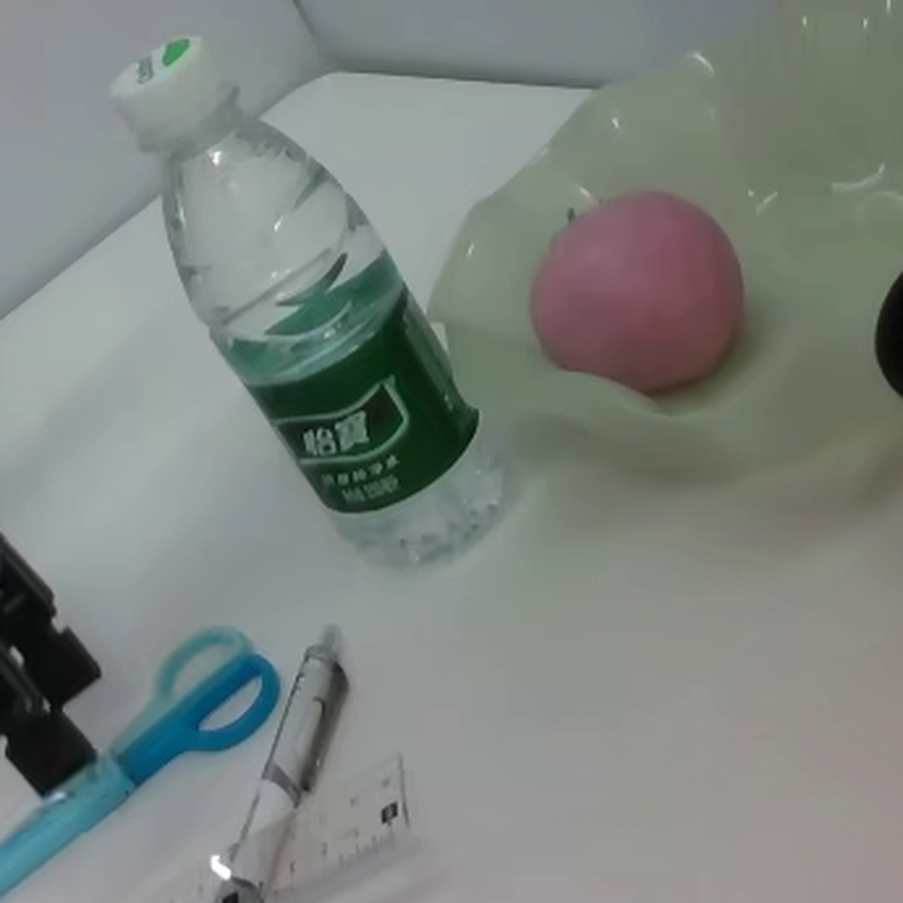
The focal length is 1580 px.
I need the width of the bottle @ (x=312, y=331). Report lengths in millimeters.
59 mm
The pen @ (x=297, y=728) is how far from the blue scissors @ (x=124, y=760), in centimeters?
6.6 cm
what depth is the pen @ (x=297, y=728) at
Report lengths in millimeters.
458 mm
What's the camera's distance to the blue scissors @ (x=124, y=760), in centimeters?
49.2 cm
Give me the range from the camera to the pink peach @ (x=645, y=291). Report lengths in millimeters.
481 mm
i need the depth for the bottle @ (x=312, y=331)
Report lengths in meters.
0.463 m
